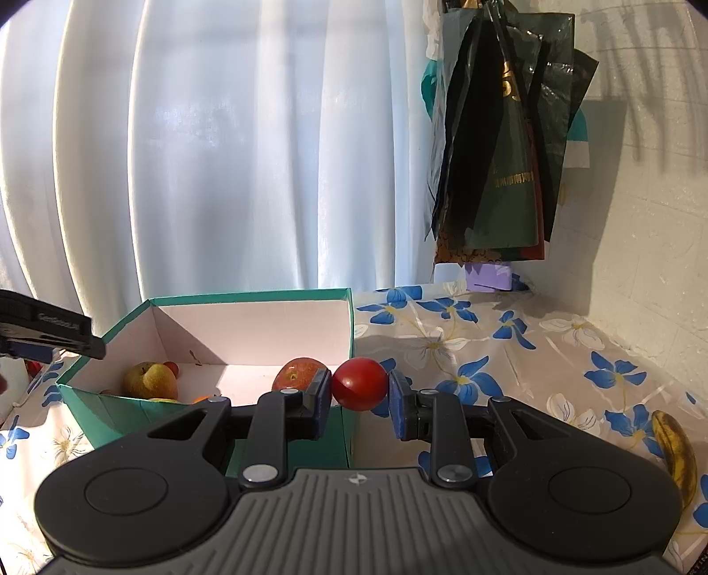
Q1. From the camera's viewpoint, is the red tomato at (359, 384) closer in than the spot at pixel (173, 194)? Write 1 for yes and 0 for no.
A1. 1

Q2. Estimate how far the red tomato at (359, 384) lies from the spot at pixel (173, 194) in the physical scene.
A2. 0.503 m.

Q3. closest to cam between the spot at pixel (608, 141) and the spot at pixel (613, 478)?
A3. The spot at pixel (613, 478).

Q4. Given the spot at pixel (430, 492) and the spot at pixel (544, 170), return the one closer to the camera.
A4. The spot at pixel (430, 492).

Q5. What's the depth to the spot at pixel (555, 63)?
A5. 0.262 m.

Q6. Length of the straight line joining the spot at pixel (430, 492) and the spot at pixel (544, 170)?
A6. 0.407 m.

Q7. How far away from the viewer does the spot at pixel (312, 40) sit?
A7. 0.434 m.

